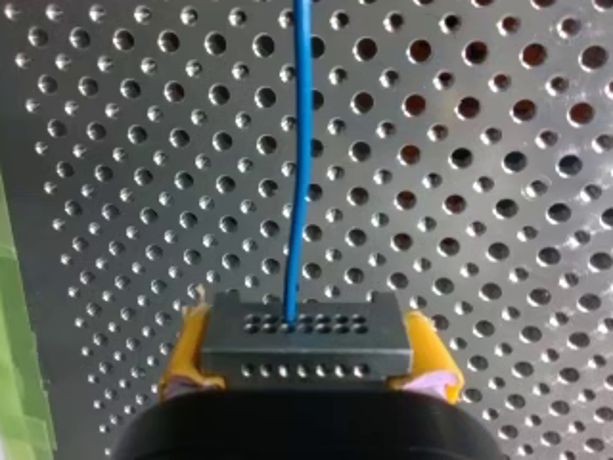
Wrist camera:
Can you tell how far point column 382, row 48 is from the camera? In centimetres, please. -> 22.1 centimetres
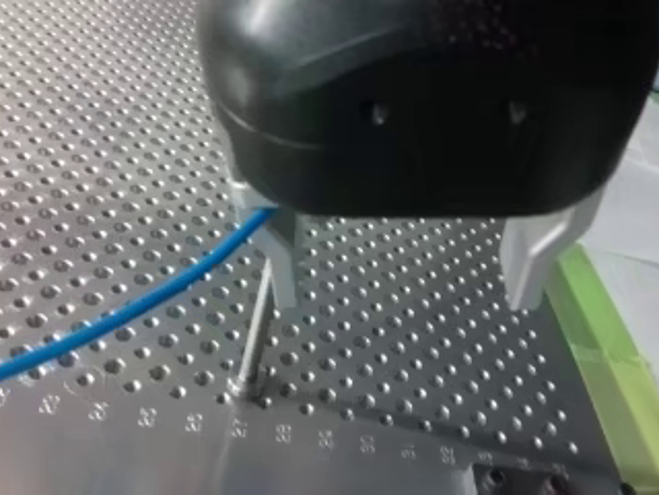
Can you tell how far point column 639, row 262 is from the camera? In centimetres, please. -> 48.5 centimetres
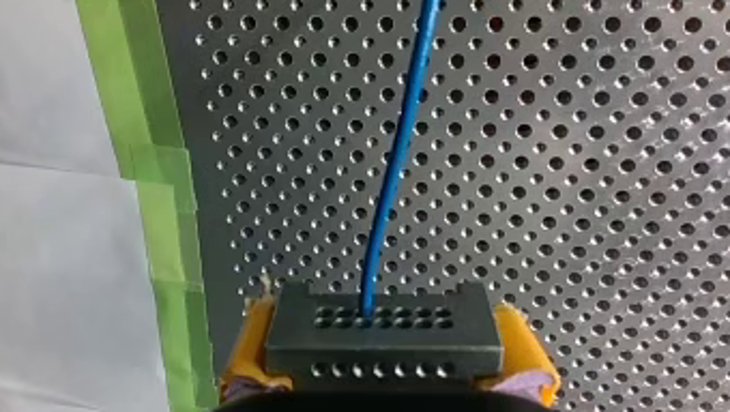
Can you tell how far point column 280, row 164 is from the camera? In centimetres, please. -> 41.9 centimetres
